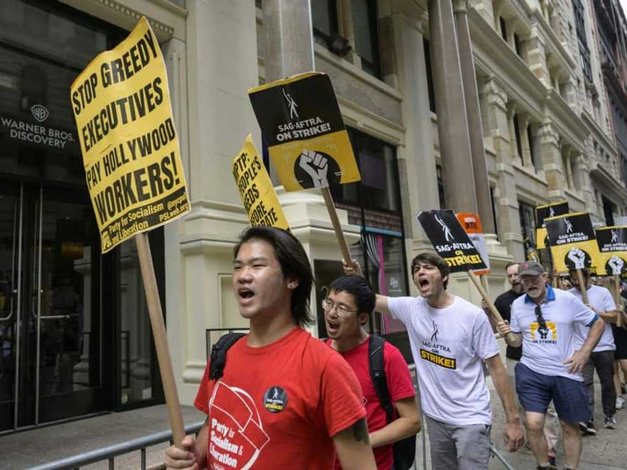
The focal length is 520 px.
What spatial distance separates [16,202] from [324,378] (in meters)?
6.00

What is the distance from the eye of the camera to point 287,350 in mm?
1783

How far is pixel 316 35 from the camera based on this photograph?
11.4m

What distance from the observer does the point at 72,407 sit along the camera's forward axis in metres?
6.47

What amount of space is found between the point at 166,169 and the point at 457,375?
2.67 meters

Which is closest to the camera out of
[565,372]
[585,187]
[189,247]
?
[565,372]

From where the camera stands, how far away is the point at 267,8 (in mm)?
8307

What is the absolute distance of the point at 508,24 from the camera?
21960 millimetres

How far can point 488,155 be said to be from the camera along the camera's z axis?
59.1ft

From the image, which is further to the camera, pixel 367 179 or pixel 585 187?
pixel 585 187

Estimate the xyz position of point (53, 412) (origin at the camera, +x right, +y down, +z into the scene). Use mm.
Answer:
(-3112, 2134, 6271)

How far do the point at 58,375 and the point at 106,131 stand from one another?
16.5 feet

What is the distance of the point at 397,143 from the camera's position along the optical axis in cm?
1324

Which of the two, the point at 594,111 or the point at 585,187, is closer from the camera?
the point at 585,187

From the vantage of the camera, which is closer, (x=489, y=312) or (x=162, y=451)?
(x=162, y=451)

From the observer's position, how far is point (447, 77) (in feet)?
43.4

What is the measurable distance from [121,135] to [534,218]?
21454 mm

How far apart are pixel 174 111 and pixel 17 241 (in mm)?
2742

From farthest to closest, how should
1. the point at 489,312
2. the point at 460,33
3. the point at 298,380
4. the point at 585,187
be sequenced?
the point at 585,187 → the point at 460,33 → the point at 489,312 → the point at 298,380

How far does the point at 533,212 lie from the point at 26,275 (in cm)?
1974

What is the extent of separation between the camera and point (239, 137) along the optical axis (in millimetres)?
8183

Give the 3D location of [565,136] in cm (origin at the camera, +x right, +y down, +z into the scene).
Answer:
(1253, -490, 2593)

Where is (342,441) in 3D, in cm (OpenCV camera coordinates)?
(9, 67, 169)
